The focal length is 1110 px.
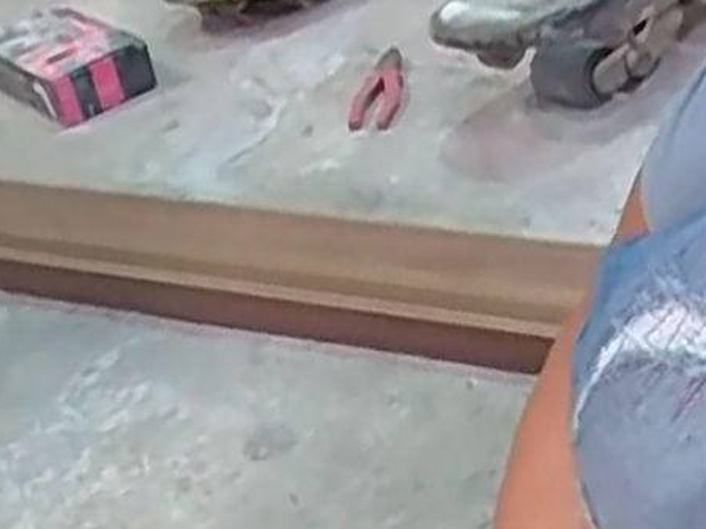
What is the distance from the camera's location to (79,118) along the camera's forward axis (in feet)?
4.293

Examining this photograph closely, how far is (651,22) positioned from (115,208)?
574 mm

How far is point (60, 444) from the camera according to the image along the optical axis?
86.5 cm

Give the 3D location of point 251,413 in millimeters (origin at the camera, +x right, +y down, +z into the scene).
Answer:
(-77, 114, 854)

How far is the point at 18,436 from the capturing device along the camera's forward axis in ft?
2.876

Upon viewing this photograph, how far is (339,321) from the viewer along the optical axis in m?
0.900

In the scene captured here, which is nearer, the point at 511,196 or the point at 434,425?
the point at 434,425

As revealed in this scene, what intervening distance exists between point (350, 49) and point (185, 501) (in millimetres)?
741

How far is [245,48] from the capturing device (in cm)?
140.7

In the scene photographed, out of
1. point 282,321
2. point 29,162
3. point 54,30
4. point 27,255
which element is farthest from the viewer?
point 54,30

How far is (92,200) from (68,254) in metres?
0.090

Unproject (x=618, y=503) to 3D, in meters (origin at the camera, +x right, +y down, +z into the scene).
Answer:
(0.071, 0.064, 0.293)

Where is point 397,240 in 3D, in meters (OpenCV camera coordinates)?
(0.038, -0.021, 0.939)

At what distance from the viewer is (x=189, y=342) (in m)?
0.945

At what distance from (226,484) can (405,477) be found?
128 millimetres

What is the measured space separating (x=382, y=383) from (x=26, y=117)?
649mm

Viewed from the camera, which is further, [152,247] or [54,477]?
[152,247]

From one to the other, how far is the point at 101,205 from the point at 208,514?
1.253ft

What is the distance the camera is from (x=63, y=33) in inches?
54.51

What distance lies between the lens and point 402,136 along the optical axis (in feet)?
3.885

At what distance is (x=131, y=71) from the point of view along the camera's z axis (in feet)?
4.346

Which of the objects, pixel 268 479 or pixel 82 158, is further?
pixel 82 158

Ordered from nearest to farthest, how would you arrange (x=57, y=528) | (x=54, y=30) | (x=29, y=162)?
(x=57, y=528) < (x=29, y=162) < (x=54, y=30)
